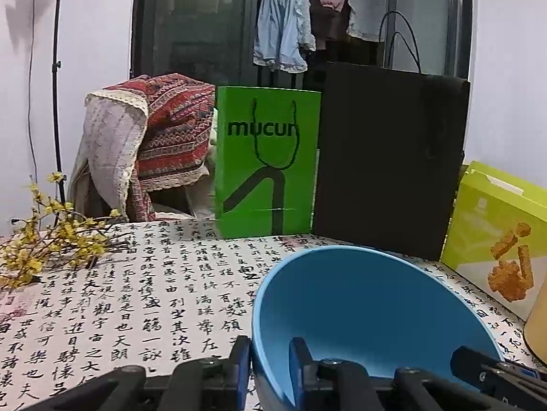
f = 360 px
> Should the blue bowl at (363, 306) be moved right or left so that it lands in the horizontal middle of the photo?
Left
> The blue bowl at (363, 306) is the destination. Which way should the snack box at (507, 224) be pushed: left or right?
Left
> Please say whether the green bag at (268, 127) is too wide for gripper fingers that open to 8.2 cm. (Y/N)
Y
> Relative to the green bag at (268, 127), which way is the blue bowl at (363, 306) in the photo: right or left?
Right
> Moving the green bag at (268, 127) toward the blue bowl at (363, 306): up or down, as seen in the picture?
Down
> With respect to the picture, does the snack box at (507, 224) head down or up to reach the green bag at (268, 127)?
Up
